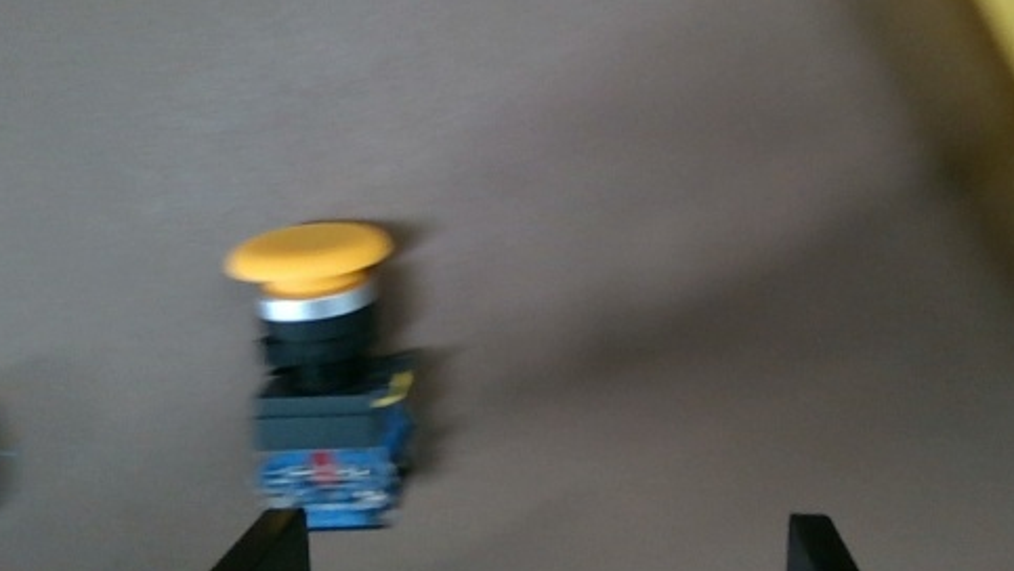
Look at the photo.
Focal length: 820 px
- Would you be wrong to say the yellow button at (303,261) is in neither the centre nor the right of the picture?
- No.
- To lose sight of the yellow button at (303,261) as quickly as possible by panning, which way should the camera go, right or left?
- Right.
